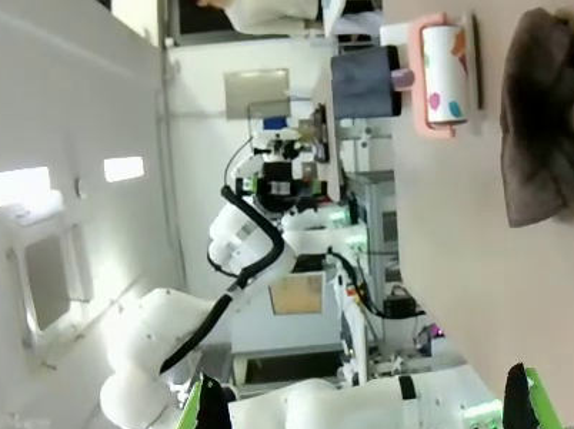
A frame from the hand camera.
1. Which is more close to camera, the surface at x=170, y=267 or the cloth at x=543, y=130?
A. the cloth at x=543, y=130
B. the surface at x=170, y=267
A
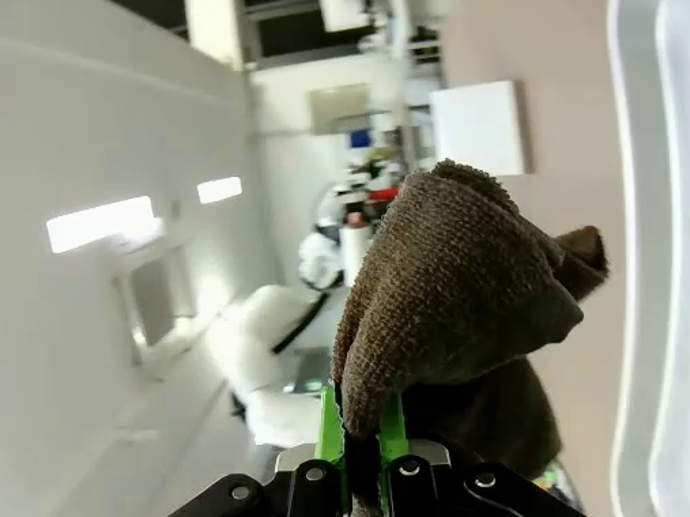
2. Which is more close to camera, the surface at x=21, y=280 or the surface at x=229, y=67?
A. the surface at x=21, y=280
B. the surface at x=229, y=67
A
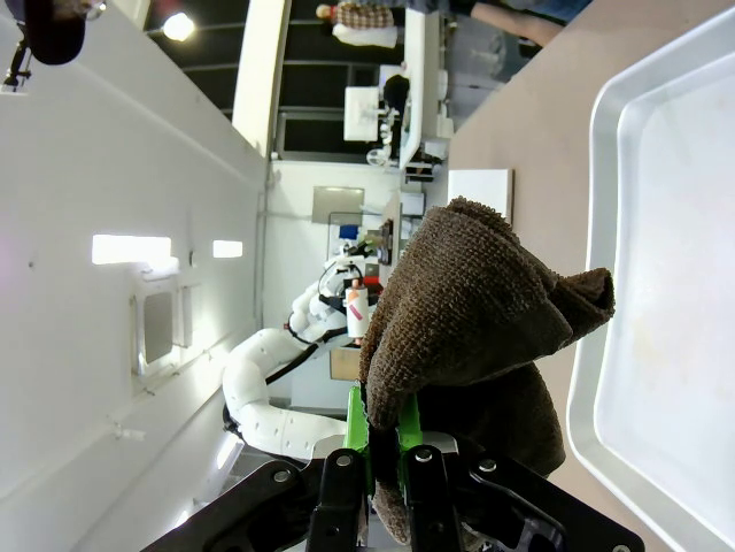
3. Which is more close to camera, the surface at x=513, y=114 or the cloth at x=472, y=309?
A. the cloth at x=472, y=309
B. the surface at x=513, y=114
A
